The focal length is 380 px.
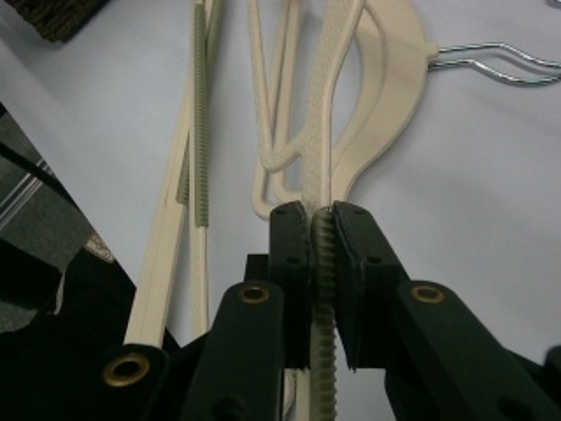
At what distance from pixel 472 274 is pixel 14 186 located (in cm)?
136.0

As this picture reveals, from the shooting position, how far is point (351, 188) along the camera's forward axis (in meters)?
0.174

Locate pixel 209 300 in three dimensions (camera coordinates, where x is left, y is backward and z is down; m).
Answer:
(0.034, -0.181, 0.043)

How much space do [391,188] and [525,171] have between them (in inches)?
2.08

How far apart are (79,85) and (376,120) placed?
216mm

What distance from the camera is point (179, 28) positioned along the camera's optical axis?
25.8 cm

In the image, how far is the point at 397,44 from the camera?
0.191 meters

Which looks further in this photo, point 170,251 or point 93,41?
point 93,41

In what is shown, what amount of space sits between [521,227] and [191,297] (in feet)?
0.476

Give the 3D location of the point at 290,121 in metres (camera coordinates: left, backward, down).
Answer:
(-0.005, -0.201, -0.047)

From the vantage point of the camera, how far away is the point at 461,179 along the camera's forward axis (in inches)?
6.32

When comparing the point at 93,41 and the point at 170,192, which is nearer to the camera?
the point at 170,192

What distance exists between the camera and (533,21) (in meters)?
0.174

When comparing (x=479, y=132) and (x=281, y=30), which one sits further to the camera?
(x=281, y=30)

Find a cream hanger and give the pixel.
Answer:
[316,128]

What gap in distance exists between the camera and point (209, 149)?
21.2 cm

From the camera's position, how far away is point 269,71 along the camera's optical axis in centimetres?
21.8

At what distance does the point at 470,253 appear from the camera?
15.0cm
